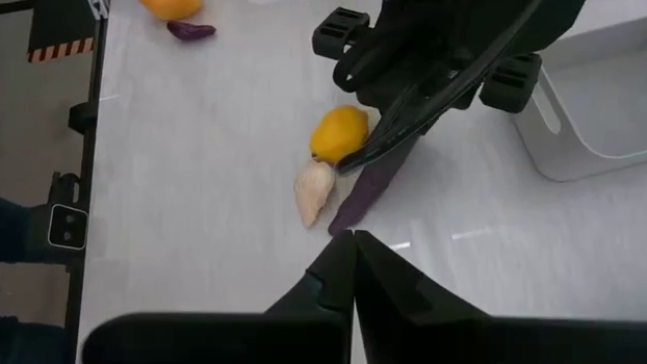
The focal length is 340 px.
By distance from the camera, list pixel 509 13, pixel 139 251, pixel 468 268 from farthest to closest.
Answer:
pixel 139 251 → pixel 468 268 → pixel 509 13

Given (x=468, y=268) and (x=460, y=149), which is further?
(x=460, y=149)

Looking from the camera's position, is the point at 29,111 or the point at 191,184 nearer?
the point at 191,184

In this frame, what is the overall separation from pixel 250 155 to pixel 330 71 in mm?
141

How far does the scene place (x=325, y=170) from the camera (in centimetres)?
32.6

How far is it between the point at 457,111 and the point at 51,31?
197.3 cm

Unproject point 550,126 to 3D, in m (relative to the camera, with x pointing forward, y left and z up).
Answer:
(0.303, -0.206, 0.050)

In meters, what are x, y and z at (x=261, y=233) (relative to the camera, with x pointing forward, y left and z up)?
(0.349, 0.064, -0.053)

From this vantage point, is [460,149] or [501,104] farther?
[460,149]

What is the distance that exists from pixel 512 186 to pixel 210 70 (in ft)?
1.23

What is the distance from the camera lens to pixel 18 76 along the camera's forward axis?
1508 mm

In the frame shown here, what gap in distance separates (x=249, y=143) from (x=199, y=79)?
0.376 ft

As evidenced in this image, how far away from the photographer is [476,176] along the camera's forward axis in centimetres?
34.9

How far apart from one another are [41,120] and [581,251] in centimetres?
183.0

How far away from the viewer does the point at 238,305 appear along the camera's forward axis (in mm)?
327

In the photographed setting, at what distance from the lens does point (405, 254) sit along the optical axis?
0.33m

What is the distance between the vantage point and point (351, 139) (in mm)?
336

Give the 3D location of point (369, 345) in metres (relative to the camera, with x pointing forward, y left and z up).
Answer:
(0.084, -0.012, -0.041)

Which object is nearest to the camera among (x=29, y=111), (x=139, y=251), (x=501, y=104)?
(x=501, y=104)

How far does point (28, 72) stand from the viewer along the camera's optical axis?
1510mm

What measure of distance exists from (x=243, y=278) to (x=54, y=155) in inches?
56.36

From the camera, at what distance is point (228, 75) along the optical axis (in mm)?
419

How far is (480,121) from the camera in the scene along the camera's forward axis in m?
0.37
